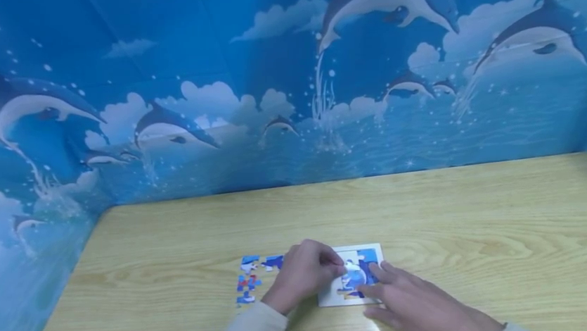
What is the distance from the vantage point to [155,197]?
0.703 m

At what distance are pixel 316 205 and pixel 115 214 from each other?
0.443m

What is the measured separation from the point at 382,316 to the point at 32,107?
0.645 meters

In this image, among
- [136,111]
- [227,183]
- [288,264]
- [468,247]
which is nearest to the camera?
[288,264]

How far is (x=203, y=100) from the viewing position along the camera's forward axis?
541 mm

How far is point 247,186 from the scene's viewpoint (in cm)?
70.9

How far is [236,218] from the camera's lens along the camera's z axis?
64.6 centimetres

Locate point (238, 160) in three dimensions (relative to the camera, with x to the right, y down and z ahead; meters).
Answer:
(-0.106, -0.010, 0.639)

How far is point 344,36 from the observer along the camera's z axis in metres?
0.478

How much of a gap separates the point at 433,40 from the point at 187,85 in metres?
0.369

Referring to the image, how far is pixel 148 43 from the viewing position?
1.622 feet

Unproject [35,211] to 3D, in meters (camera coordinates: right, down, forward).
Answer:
(-0.448, 0.089, 0.566)

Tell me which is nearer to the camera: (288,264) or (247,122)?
(288,264)

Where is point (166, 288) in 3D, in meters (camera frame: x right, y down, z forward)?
(-0.220, 0.234, 0.551)

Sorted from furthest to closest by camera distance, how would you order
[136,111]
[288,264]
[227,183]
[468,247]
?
[227,183] > [136,111] > [468,247] > [288,264]

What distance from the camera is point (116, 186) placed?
714mm

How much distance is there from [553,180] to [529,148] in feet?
0.252

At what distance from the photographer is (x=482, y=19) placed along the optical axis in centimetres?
48.2

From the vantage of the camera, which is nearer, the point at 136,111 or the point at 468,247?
the point at 468,247

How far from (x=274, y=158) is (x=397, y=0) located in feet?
1.110

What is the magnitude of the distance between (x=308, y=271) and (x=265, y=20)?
368 millimetres

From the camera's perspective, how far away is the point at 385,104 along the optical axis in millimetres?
576

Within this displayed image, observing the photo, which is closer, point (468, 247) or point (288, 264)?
point (288, 264)
